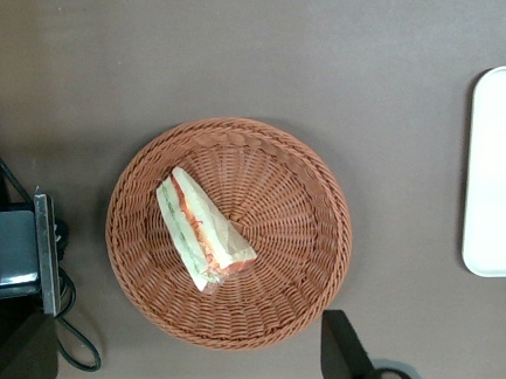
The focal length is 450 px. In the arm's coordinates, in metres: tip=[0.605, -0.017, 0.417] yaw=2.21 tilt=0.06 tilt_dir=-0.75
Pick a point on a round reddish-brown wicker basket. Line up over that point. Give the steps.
Round reddish-brown wicker basket: pixel (267, 183)
Going straight down, the gripper lands at: (256, 151)
Error right in the image ≈ 0.012 m
Error up in the image ≈ -0.040 m
Image right, in the arm's axes = (cos(yaw), sin(yaw)) = (cos(2.21), sin(2.21)) = (-0.597, 0.803)
Image up, in the arm's axes = (-sin(yaw), cos(yaw)) = (-0.803, -0.597)
Move = error right · image right + error up · image up = 0.012 · (-0.597, 0.803) + (-0.040) · (-0.803, -0.597) = (0.025, 0.034) m
Goal = tip + move = (0.605, -0.017) + (0.025, 0.034) = (0.630, 0.017) m
Distance to move = √(0.025² + 0.034²) = 0.042 m
Lined up before moving (within 0.02 m)? 0.042 ≥ 0.02, so no
